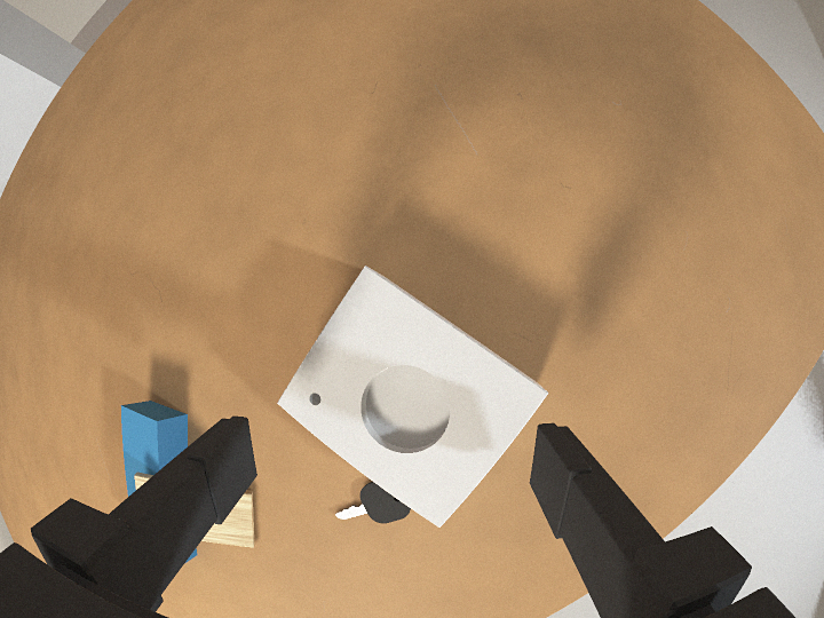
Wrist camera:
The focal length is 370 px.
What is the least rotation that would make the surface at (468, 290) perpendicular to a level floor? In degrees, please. 90 deg
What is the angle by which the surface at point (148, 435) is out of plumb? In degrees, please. 90 deg
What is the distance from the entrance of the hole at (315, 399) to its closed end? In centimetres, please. 0.5 cm
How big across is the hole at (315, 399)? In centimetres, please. 0.6 cm
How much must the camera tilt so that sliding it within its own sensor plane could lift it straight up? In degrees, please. 79 deg
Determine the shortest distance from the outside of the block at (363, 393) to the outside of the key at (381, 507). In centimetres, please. 0.7 cm
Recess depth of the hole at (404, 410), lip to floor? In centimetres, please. 0.7 cm
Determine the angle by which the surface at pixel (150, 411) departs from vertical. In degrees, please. 1 deg
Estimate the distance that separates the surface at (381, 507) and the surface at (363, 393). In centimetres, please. 7.4 cm
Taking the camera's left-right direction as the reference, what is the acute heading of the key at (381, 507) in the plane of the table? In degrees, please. 25 deg
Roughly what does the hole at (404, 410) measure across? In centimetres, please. 3.8 cm
